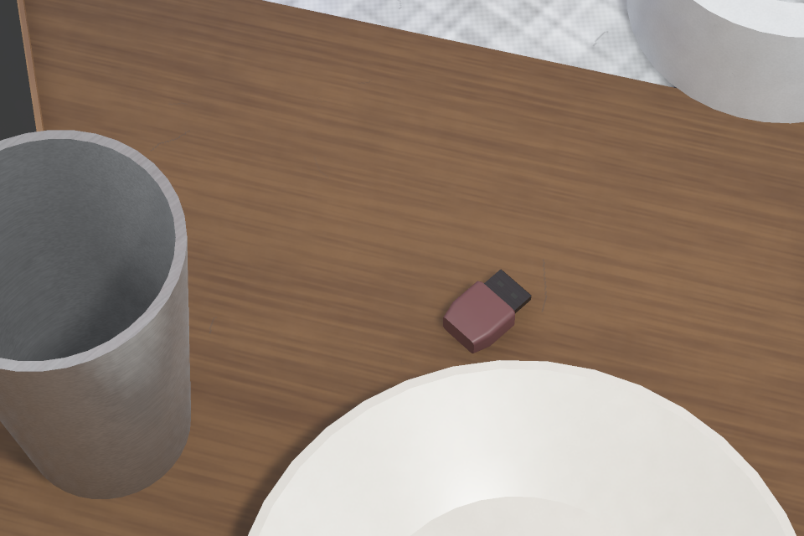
### From the plug seen at x=485, y=311, how far is the point at x=110, y=126?
About 6.0 inches apart.

### How far apart, point to point, are the cup seen at x=79, y=294 and the point at x=55, y=451?
Looks like 2.2 inches.

### The point at x=208, y=170 nearer to the lens than the point at x=55, y=451?
No.

